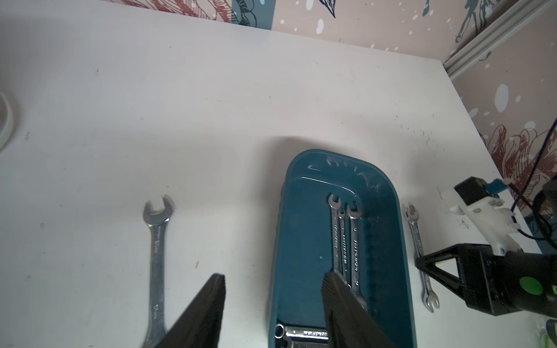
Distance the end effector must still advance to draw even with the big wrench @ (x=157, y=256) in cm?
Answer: 10.1 cm
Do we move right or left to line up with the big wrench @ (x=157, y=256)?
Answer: left
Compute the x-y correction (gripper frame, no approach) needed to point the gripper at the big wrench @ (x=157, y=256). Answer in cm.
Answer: left: 14.0 cm / down: 10.1 cm
